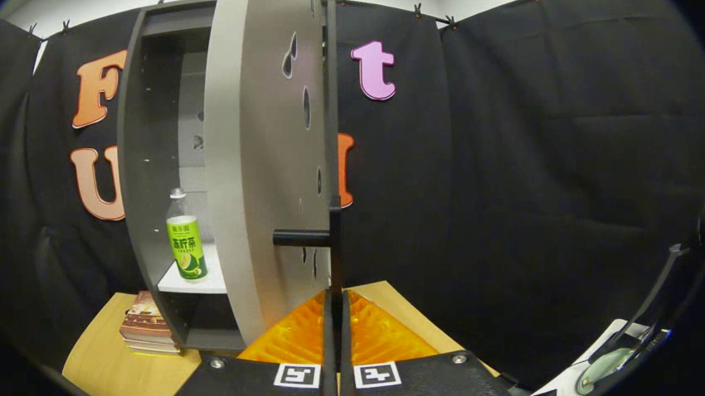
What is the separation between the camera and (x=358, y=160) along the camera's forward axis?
352 mm

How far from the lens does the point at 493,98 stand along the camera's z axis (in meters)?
0.317

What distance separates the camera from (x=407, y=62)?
350 millimetres

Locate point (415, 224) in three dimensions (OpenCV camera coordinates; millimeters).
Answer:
(96, 46, 397)

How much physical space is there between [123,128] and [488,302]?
480 millimetres

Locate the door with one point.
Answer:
[253,141]

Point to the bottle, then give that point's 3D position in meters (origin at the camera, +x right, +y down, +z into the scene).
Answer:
(186, 240), at (-0.106, 0.034, 0.146)

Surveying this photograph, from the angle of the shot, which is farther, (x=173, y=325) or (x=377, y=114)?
(x=377, y=114)

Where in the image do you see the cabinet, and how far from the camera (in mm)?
(145, 157), 144 mm

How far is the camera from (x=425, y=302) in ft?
1.432

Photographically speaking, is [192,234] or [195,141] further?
[195,141]

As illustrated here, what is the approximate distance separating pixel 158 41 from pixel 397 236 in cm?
39.6

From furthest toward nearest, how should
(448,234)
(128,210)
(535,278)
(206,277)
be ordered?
(448,234) → (535,278) → (206,277) → (128,210)

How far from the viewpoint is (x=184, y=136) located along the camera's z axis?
21.7 cm

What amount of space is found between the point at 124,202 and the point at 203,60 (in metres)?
0.185

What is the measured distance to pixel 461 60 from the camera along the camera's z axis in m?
0.349

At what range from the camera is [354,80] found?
329mm

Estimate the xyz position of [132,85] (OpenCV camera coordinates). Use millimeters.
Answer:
(-141, -78, 111)

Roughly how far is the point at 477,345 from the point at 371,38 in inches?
23.10

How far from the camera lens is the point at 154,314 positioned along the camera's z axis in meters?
0.184
